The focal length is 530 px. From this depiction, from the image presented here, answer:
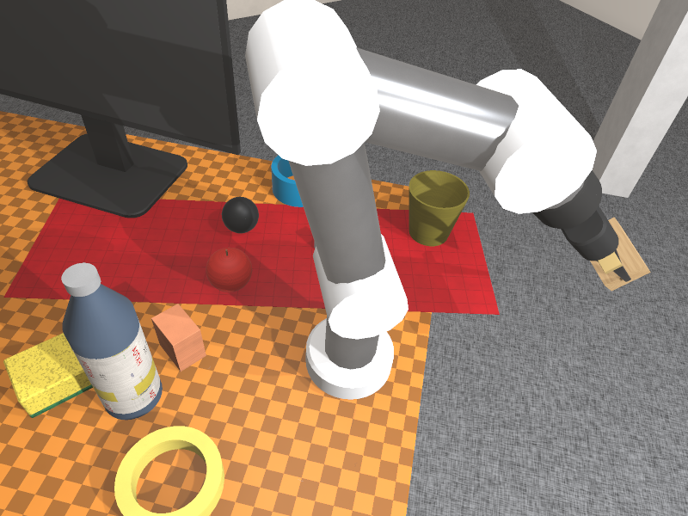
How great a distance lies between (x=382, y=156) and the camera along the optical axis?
2332mm

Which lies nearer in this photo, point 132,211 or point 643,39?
point 132,211

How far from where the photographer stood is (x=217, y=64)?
686mm

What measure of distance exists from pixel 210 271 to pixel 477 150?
1.415ft

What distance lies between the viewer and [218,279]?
0.71 meters

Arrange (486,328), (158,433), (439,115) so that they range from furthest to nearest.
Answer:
(486,328) > (158,433) > (439,115)

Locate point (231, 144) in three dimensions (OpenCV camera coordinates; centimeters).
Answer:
(-16.4, -16.6, 77.1)

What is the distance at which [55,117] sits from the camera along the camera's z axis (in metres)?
2.38

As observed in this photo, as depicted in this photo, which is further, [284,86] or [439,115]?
[439,115]

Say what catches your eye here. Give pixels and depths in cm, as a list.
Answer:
- cup [437, 194]: 85.1 cm
- monitor [122, 83]: 75.9 cm
- sponge [46, 375]: 60.3 cm

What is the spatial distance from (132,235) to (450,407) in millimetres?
1051

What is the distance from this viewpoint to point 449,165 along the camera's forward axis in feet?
7.61

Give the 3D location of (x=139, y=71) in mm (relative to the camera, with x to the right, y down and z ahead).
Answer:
(-283, -258, 734)

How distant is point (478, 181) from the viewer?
2256 mm

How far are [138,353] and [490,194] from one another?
1875 millimetres

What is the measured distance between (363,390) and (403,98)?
14.66 inches

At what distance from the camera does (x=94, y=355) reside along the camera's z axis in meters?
0.52

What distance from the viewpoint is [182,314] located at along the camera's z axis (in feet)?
2.13
